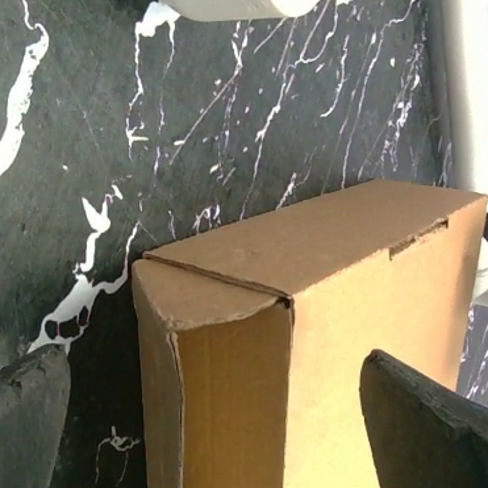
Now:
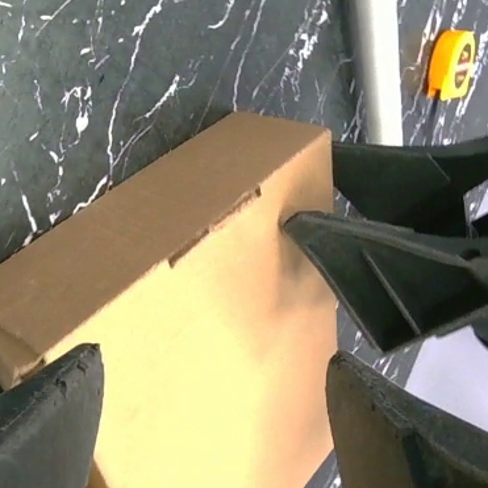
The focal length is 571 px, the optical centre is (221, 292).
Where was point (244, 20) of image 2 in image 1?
[350, 101]
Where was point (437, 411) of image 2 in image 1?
on the gripper
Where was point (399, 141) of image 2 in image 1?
out of view
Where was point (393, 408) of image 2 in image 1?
on the gripper
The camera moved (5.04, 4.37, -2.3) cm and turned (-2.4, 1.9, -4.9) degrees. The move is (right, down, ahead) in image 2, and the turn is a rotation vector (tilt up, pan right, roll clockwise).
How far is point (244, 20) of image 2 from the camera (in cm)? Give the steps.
Same point in image 1: (350, 101)
Lens distortion: small
Corrected for the turn = (350, 101) rotated by (2.4, -1.9, 4.9) degrees = (349, 87)
Shift in x = 349 − 244 = 105 px
Pixels from centre = 349 − 221 = 128 px
Depth = (focal length × move right − pixels from centre × move ahead) ÷ shift = (571 × 5.04 − 128 × (-2.3)) ÷ 105 = (2877.84 − (-294.4)) ÷ 105 = 3172.24 ÷ 105 = 30.2 cm
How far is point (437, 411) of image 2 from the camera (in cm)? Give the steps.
Same point in image 1: it moves with the camera, so can't triangulate
Depth by eye ≈ 10.0 cm
